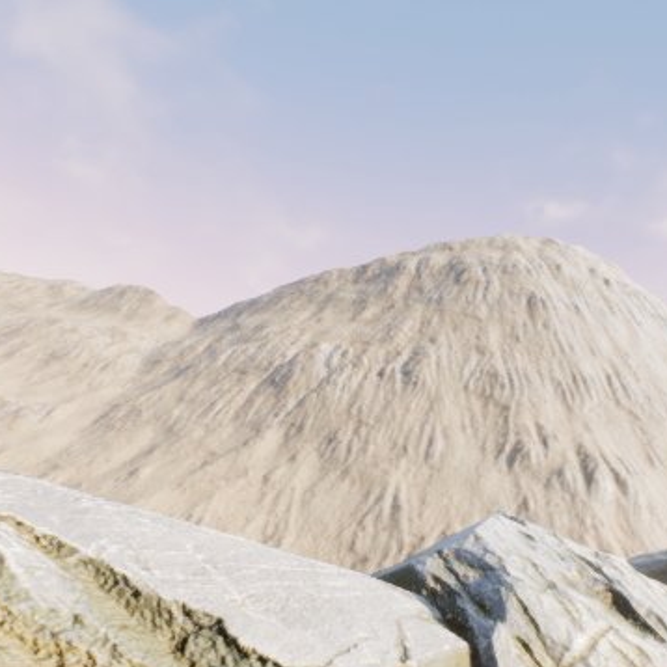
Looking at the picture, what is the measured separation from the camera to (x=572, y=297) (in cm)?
7530

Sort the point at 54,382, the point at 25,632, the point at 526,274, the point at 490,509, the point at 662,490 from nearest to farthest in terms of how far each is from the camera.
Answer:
the point at 25,632, the point at 490,509, the point at 662,490, the point at 54,382, the point at 526,274

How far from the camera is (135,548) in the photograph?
12.5m

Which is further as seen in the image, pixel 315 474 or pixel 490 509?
pixel 315 474

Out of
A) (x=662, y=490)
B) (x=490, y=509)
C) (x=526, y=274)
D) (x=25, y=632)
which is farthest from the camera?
(x=526, y=274)

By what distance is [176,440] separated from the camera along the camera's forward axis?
5499 centimetres

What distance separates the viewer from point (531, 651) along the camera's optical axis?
1303cm

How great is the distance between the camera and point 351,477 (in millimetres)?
46455

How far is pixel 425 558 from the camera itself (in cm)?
1721

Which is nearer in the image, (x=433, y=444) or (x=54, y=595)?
(x=54, y=595)

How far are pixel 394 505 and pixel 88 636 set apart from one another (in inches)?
1338

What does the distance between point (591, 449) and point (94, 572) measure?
45098 millimetres

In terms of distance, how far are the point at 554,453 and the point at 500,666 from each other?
3793 centimetres

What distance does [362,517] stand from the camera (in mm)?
41923

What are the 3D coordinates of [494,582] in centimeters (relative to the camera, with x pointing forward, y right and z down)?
(1458, 422, 651)

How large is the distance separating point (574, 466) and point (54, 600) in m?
43.1

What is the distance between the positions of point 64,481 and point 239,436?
14.8 meters

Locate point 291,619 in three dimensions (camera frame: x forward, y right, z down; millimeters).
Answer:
(12032, -884, 6115)

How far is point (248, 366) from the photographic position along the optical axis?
6798 centimetres

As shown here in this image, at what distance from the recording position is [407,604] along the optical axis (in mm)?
14261

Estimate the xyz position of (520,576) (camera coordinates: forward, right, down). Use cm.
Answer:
(1469, 494, 641)

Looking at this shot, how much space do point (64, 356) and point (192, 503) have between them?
43.7m

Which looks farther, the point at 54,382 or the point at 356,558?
the point at 54,382
